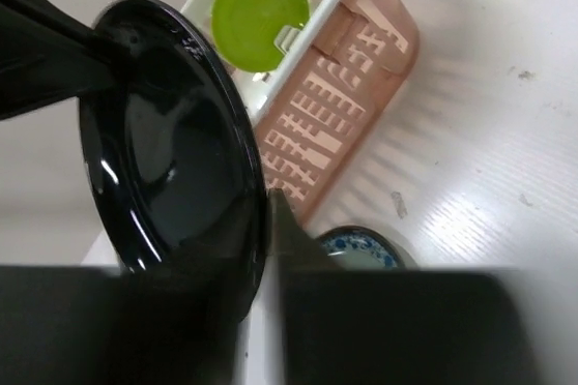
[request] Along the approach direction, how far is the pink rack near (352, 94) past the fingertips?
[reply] 23.0 cm more.
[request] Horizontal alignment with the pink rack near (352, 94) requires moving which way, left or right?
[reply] I'd say right.
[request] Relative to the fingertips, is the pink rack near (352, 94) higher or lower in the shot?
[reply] In the shot, the pink rack near (352, 94) appears higher than the fingertips.
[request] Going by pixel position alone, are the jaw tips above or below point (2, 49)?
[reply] The jaw tips appear below point (2, 49) in the picture.
